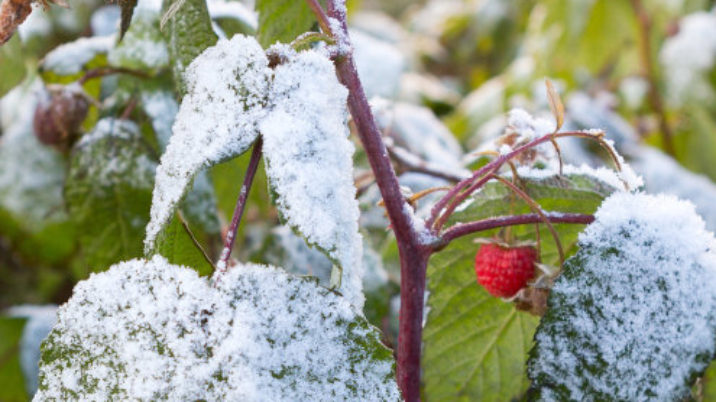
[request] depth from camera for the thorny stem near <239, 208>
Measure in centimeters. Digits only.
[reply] 33.1
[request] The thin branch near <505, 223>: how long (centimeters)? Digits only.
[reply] 4.2
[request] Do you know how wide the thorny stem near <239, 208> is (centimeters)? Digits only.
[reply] 0.2
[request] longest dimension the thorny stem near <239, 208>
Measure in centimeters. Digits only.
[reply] 3.5
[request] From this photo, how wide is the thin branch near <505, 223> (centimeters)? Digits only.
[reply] 0.3
